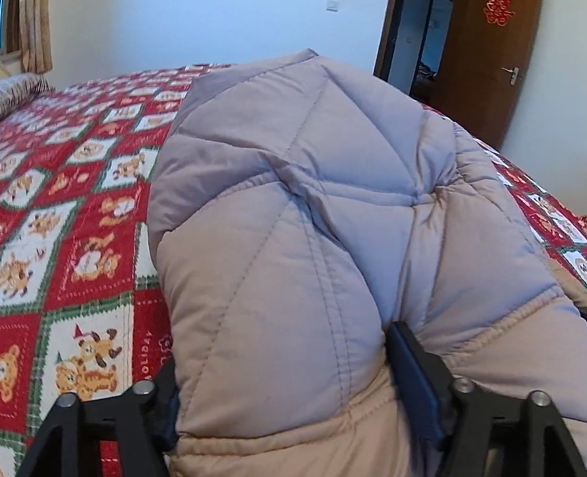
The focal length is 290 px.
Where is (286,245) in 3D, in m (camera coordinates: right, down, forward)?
(-0.002, 0.002, 0.101)

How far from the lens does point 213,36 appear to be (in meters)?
1.513

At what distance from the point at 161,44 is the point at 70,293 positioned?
6.366 ft

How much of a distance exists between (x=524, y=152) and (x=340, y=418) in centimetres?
233.6

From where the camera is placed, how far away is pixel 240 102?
0.420ft

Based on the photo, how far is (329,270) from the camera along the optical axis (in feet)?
0.331

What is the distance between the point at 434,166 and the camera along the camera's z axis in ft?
0.454

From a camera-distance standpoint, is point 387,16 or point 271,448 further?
point 387,16

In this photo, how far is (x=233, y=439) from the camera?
2.77 inches

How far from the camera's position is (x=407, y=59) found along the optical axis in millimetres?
3117

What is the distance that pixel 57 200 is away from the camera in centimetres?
24.8

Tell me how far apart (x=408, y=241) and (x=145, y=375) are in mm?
155

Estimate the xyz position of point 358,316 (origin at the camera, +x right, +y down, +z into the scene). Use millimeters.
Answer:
(23, 27, 98)

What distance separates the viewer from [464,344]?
10.1 cm

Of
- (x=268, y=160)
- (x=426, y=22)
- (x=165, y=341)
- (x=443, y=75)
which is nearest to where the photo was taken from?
(x=268, y=160)

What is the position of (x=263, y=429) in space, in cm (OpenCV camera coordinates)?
(-0.9, 5.7, 7.2)

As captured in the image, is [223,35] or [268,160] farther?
[223,35]

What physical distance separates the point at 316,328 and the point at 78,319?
167 millimetres

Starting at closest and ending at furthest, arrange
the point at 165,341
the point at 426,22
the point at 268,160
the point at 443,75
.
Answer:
1. the point at 268,160
2. the point at 165,341
3. the point at 443,75
4. the point at 426,22

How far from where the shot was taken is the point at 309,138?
0.119 m

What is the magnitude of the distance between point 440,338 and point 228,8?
2.085 metres

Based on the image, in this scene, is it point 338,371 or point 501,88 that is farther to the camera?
point 501,88

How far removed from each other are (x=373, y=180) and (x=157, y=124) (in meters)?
0.449
